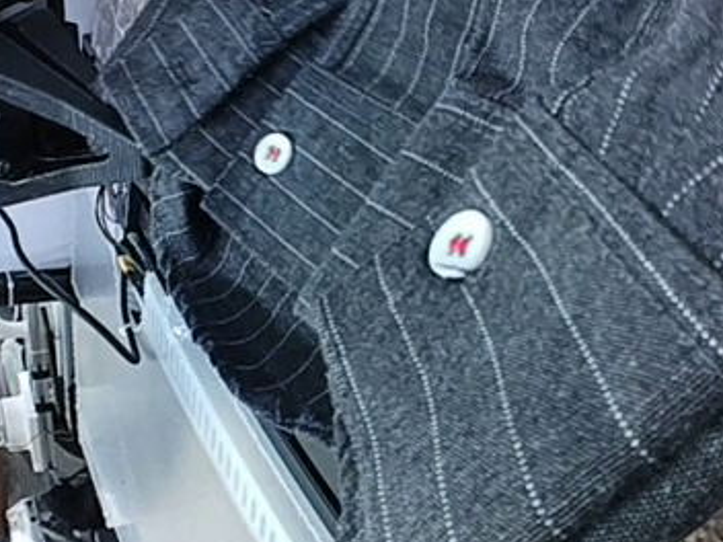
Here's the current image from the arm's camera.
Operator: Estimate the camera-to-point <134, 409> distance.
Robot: 0.542 m.
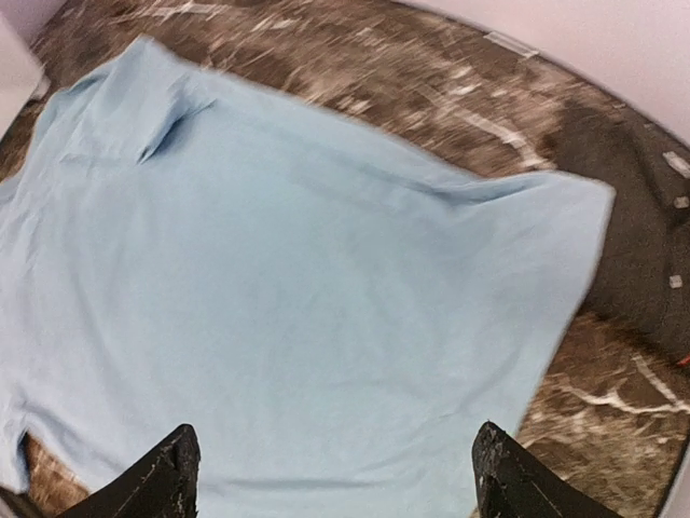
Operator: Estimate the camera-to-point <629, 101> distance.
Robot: 0.336 m.
